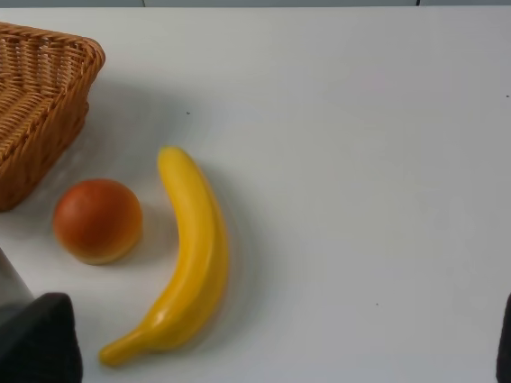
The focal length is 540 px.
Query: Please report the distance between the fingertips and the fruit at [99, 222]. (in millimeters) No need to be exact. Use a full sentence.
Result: The gap between the jaw tips and the fruit at [99, 222] is about 311 mm.
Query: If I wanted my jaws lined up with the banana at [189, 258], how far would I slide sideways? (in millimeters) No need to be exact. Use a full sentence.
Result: I need to move sideways to line up with the banana at [189, 258], and the move is 59 mm to the left.
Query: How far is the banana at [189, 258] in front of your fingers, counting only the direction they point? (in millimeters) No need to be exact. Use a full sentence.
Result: The forward offset of the banana at [189, 258] from the gripper's fingertips along the gripper's axis is 234 mm.
